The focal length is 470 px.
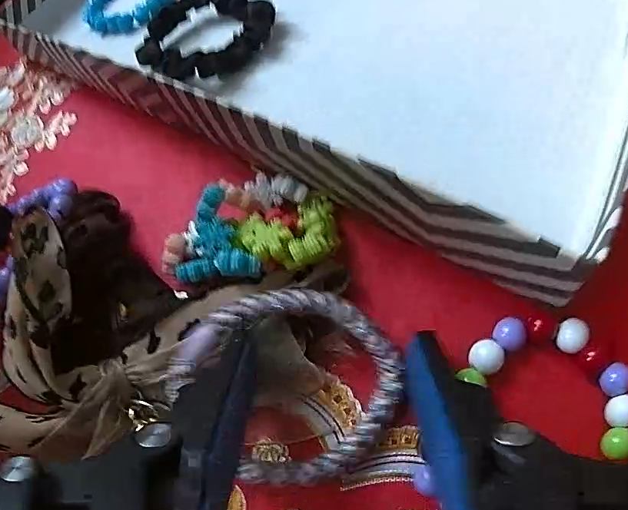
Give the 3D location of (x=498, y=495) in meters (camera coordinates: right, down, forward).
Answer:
(0.029, 0.040, 0.066)

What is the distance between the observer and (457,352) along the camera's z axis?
128mm

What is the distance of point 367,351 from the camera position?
134 mm

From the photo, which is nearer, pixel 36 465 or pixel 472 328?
pixel 36 465

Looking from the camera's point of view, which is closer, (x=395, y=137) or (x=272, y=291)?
(x=272, y=291)

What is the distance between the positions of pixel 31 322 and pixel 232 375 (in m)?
0.06

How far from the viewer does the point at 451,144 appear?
6.12 inches

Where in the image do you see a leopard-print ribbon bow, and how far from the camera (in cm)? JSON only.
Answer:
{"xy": [44, 337], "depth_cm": 11.7}

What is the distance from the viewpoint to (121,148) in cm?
19.0

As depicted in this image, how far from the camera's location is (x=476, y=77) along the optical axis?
16.5cm

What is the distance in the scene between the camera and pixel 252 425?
132 mm

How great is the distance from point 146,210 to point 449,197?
11.6cm

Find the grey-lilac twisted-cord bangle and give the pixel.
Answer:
[320,372]

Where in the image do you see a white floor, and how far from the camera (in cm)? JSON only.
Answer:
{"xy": [422, 64], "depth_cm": 17.3}

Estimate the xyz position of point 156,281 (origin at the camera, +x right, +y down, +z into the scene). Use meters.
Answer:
(-0.049, 0.009, 0.142)

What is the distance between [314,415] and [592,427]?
0.08m

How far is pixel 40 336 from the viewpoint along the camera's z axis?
0.12 meters

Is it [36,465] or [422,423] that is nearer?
[36,465]

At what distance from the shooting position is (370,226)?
15.0 cm
